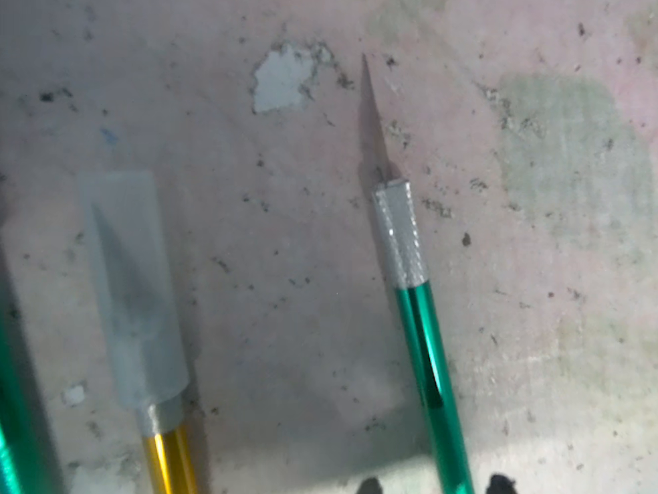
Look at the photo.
Input: Distance of pixel [511, 438] from the lens? Tell me briefly.
Output: Around 104 mm.
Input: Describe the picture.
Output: A green craft knife with an exposed blade and a gold one with a capped blade lie on a worn, pinkish-grey surface, with part of another shiny green object at the left edge.
Input: distance from camera to the bare-bladed green knife near [416, 329]? Answer in a sentence.
Output: It's 96 mm away.
Input: Report the depth value at pixel [544, 421]. Tell me briefly.
Output: Depth: 102 mm.
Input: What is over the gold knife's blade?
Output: a translucent plastic cap
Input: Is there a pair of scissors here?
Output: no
